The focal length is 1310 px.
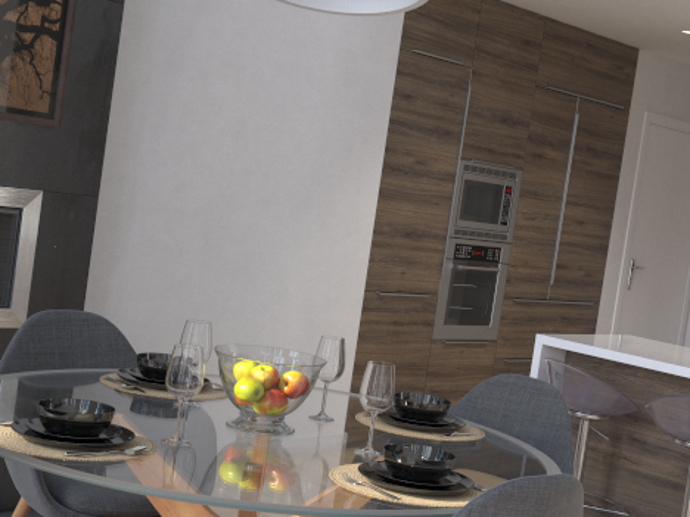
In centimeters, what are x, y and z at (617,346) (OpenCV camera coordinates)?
(120, 39, 569)

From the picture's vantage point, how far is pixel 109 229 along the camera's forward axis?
5.54 m

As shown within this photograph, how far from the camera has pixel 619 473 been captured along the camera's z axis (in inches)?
223

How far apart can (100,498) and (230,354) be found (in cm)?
62

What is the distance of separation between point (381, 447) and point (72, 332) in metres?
1.26

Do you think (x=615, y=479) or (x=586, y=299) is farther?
(x=586, y=299)

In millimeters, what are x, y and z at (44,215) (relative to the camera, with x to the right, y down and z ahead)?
(-1093, -156, 4940)

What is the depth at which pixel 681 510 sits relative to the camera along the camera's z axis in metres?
5.16

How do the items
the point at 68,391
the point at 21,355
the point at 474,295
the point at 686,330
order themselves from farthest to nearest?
the point at 474,295
the point at 686,330
the point at 21,355
the point at 68,391

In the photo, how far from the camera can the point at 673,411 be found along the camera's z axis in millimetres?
5023

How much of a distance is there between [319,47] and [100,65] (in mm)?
1480

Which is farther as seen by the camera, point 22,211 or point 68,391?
point 22,211

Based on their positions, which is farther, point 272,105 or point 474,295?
point 474,295

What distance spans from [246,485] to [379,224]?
4.11 metres

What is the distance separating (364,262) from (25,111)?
231 centimetres

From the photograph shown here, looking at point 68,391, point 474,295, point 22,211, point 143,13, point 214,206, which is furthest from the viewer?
point 474,295

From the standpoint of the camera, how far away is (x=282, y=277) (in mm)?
6285

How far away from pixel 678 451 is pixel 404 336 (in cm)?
192

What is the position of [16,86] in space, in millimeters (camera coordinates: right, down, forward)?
(-1150, -608, 4764)

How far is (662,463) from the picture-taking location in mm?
5527

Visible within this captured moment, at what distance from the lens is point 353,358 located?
673 cm

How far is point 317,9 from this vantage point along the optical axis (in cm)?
344

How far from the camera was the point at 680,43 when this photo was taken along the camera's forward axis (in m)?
7.69
